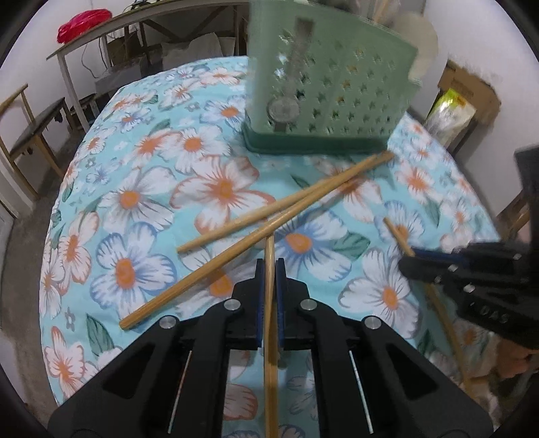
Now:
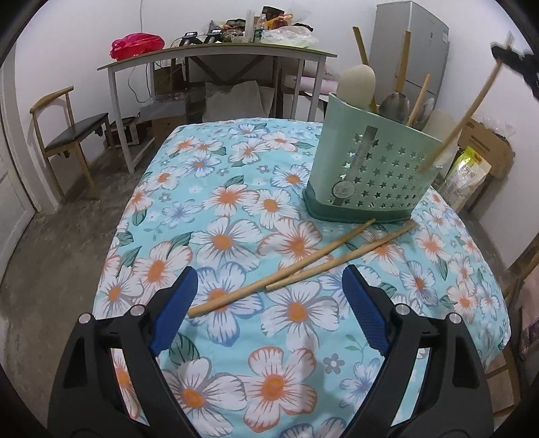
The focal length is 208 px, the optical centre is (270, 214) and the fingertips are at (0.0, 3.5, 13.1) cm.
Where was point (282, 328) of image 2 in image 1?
[201, 306]
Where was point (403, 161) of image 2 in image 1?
[364, 67]
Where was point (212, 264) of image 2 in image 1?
[118, 229]
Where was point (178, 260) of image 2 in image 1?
[86, 231]
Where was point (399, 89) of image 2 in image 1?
out of view
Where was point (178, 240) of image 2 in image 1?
[90, 207]
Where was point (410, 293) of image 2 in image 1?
[390, 248]
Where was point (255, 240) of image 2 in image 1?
[167, 189]
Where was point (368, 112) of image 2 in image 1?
[296, 1]
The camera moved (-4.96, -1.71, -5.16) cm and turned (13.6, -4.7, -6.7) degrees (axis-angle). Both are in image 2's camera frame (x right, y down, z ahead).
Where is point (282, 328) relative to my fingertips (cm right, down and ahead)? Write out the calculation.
In image 1: (201, 306)
Lens distortion: too large to triangulate
Depth: about 14.8 cm
Right of the camera: about 0.9 cm
Down from the camera: about 9.1 cm
Offset = (right, down, depth) - fingertips = (0.9, 9.1, 14.8) - (0.0, 3.5, 13.1) = (0.9, 5.6, 1.7) cm
Would the fingertips close on that exact spot? no
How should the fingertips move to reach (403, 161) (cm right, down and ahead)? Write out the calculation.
In image 1: (364, 67)
Lens distortion: too large to triangulate
Depth: about 18.7 cm
Right of the camera: about 14.5 cm
Down from the camera: about -5.8 cm
Offset = (right, down, depth) - fingertips = (14.5, -5.8, 18.7) - (0.0, 3.5, 13.1) = (14.5, -9.3, 5.6) cm
Would the fingertips close on that exact spot? no
